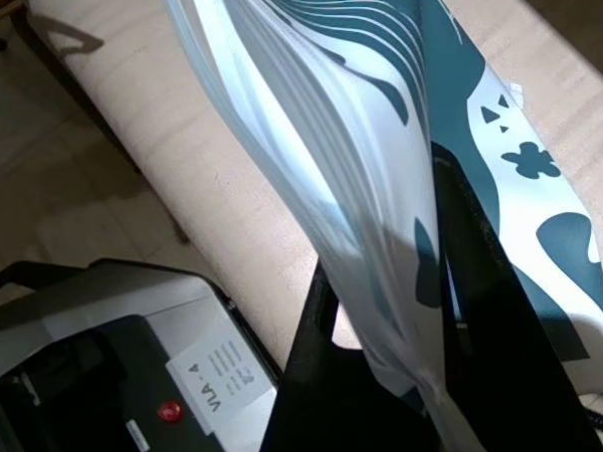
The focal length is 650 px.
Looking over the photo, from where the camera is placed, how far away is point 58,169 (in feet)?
4.052

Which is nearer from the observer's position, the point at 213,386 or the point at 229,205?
the point at 229,205

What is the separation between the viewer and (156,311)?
86.5cm

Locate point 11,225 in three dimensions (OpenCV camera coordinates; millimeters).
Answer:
(-527, -3, 1226)

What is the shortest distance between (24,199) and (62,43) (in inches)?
36.72

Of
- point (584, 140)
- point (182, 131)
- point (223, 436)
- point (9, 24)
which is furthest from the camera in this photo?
point (9, 24)

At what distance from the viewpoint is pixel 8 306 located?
2.989ft

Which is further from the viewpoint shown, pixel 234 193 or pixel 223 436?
pixel 223 436

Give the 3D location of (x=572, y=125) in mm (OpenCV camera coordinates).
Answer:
(136, -50, 310)

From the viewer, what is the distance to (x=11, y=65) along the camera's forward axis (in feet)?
4.279

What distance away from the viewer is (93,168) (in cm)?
122.2

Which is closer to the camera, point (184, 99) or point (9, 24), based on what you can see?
point (184, 99)

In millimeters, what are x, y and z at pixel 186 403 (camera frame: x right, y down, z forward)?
(-139, 218, 830)

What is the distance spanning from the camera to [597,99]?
1.018 feet

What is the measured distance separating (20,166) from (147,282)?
1.738 ft

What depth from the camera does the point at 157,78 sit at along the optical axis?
35.3 cm

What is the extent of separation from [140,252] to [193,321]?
35.2 centimetres

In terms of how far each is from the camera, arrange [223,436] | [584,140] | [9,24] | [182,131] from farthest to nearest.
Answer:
[9,24] > [223,436] > [182,131] > [584,140]

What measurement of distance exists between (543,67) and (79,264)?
1013 millimetres

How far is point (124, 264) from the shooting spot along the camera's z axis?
907 mm

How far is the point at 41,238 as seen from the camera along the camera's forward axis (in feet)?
3.968

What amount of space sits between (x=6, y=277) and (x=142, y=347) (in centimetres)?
24.3

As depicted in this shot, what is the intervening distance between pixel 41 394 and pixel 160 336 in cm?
19.5
